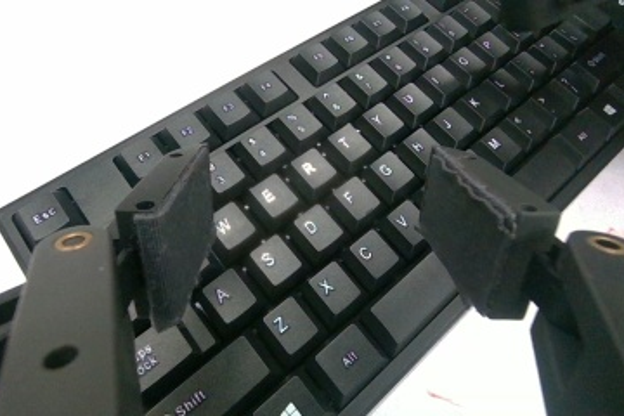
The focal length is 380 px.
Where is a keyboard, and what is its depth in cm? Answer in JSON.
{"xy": [326, 305], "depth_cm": 12.2}
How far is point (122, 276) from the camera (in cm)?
7.0
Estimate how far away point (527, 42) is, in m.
0.187
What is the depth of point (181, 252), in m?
0.083
